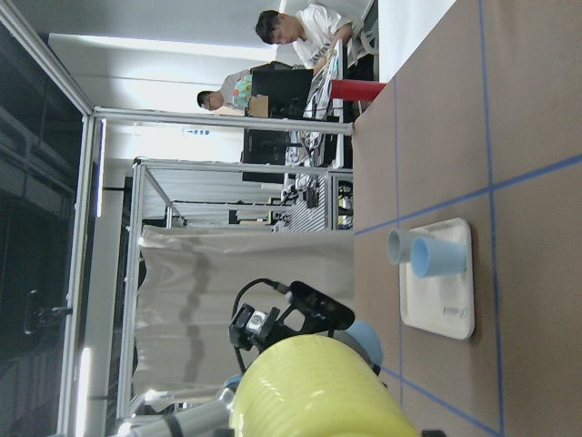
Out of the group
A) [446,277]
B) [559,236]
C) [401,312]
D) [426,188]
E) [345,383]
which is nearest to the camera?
[345,383]

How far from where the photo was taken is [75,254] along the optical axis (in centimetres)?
132.6

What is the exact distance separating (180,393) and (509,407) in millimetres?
1612

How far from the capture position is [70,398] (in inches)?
50.42

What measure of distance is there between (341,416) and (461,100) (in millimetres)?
774

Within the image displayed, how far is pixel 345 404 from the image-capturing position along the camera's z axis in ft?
0.579

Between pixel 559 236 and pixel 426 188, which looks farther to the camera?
pixel 426 188

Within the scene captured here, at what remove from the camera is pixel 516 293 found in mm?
643

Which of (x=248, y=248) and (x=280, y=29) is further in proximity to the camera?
(x=280, y=29)

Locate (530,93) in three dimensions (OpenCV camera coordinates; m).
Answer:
(0.354, -0.184, 0.623)

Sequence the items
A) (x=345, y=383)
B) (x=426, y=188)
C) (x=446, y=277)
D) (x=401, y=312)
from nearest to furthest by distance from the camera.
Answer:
(x=345, y=383) → (x=446, y=277) → (x=426, y=188) → (x=401, y=312)

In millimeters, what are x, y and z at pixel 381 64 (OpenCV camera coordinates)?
(329, -563, 1547)

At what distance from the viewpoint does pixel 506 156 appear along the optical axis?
677mm

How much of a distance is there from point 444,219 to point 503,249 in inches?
7.91

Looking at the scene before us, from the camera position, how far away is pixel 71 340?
1.290m

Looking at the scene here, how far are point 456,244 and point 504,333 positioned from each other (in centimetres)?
17.7

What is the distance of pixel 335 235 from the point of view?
2.042 m

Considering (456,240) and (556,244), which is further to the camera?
(456,240)

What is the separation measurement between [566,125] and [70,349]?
138.1 cm

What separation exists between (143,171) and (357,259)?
1208 mm

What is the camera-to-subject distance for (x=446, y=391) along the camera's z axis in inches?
32.78

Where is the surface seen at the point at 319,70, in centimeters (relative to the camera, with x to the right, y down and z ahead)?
(16.5, -88.0, 252.4)

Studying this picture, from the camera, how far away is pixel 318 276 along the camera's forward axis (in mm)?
2037
